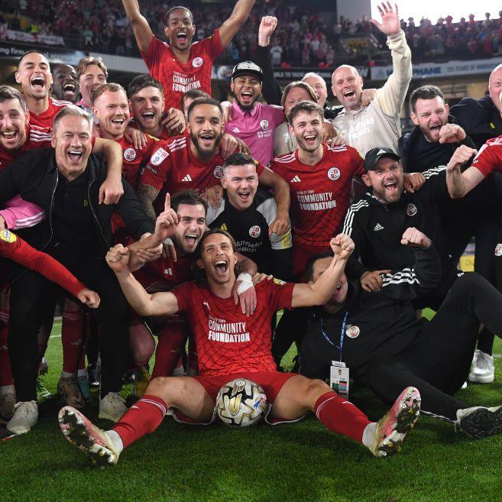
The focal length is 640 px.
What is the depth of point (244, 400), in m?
3.70
